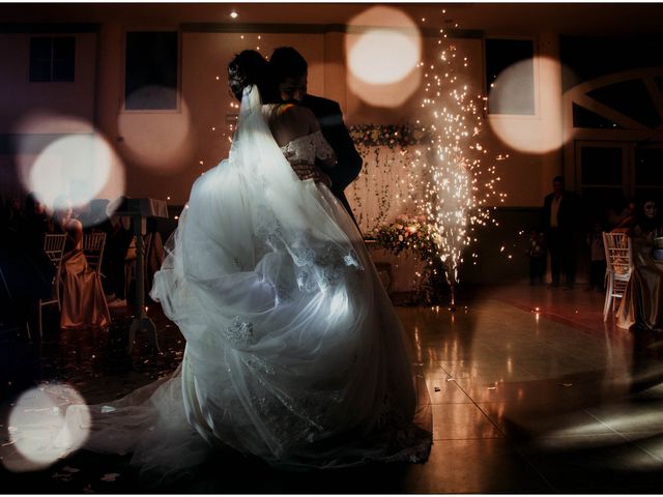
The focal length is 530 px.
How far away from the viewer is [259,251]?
202 centimetres

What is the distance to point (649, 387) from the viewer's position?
115 inches

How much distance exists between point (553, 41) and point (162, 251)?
7465mm

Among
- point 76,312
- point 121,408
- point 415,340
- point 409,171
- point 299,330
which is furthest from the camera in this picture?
point 409,171

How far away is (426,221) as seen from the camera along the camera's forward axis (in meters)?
6.88

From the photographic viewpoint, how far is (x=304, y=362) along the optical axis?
1.91m

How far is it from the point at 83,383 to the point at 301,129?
207 cm

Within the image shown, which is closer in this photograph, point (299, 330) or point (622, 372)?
point (299, 330)

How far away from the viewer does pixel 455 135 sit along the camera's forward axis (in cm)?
878

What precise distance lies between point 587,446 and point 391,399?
0.77 meters

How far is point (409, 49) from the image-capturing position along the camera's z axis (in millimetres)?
9070

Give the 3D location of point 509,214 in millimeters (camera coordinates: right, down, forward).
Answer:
(3064, -581, 9227)

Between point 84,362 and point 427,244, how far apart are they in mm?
4147

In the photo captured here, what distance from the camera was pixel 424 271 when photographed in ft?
22.3

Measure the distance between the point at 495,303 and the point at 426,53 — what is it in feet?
15.3

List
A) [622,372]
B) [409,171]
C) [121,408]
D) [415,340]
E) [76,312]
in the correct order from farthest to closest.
[409,171] → [76,312] → [415,340] → [622,372] → [121,408]

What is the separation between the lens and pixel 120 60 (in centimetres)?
884

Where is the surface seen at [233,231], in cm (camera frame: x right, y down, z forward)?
(-37, -6, 201)

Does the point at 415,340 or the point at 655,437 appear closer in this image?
the point at 655,437

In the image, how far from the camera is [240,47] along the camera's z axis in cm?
898

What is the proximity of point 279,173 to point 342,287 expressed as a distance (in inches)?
19.6

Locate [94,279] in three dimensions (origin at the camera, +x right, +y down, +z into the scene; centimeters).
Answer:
(-243, 31, 550)

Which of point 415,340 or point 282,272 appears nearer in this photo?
point 282,272
